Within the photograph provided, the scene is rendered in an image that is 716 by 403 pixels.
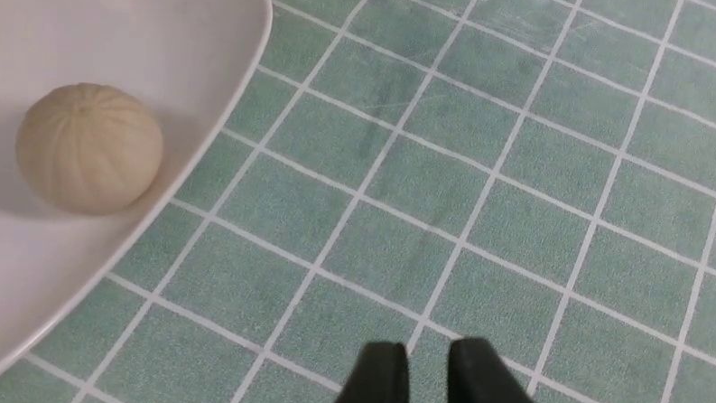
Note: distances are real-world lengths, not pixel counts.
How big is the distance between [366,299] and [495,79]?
0.134 metres

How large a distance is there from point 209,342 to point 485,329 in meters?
0.107

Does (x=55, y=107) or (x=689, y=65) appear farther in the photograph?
(x=689, y=65)

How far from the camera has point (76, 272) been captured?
1.013ft

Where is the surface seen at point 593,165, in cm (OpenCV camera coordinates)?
(10.7, -1.6, 36.9)

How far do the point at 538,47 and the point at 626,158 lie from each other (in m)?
0.074

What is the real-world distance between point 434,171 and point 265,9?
10.4cm

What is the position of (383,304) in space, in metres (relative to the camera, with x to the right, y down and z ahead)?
(0.010, 0.041, 0.324)

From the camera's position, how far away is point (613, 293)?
0.335 meters

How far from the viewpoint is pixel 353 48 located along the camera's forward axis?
39.4cm

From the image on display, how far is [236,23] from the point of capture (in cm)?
37.0

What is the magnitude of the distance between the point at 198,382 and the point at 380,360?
20.9 cm

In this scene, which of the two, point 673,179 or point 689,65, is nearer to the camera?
point 673,179

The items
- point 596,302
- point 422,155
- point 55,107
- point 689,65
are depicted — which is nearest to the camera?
point 55,107

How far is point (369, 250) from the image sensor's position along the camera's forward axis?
337 millimetres

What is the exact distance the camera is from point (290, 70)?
38.4 centimetres

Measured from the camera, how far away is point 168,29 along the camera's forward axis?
1.244ft

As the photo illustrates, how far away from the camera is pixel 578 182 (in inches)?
14.31

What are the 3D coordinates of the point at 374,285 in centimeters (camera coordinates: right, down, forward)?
(0.7, 3.4, 32.8)

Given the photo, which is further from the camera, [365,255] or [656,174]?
[656,174]

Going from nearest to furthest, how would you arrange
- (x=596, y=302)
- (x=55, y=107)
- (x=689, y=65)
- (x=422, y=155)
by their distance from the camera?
(x=55, y=107), (x=596, y=302), (x=422, y=155), (x=689, y=65)

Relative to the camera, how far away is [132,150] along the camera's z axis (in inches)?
12.14

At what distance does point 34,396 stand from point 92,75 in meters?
0.141
